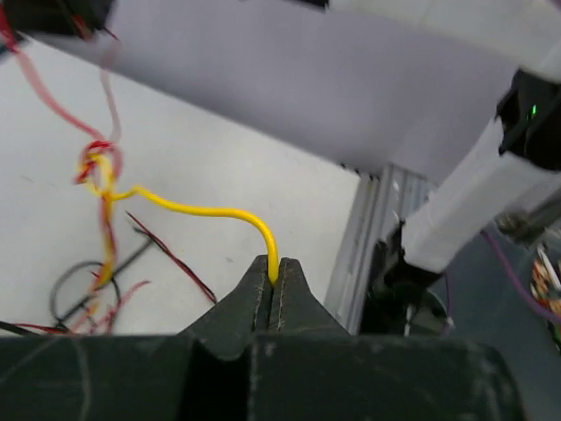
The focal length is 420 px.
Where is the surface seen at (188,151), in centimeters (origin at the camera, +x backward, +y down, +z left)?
(-71.7, -10.0, 15.7)

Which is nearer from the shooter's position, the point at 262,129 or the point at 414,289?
the point at 414,289

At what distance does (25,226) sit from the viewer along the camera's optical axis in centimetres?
56.9

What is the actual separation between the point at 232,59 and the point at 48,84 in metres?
0.32

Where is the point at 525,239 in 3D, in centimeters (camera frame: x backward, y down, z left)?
(-77.9, 5.6, -47.4)

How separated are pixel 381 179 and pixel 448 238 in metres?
0.35

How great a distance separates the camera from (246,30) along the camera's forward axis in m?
0.69

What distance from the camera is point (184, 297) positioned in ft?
1.84

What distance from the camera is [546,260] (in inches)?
29.35

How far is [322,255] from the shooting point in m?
0.66

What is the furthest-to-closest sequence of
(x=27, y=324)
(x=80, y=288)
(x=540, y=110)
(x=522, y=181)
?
1. (x=80, y=288)
2. (x=27, y=324)
3. (x=522, y=181)
4. (x=540, y=110)

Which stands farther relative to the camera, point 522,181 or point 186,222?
point 186,222

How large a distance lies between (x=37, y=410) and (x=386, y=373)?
0.03m

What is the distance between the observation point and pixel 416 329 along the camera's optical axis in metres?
0.56

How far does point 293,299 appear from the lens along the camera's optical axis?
102 mm

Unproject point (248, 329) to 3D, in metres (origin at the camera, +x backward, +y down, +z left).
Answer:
(-0.085, 0.024, 0.006)

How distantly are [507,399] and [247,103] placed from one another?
0.80m

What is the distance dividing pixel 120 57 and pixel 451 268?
72.4 cm

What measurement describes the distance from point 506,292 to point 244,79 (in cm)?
60.0

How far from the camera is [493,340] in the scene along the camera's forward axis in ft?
2.09

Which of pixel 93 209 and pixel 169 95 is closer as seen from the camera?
pixel 93 209

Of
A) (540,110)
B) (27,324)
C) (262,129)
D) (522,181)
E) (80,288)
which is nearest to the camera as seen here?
(540,110)

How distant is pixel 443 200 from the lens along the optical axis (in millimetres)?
440
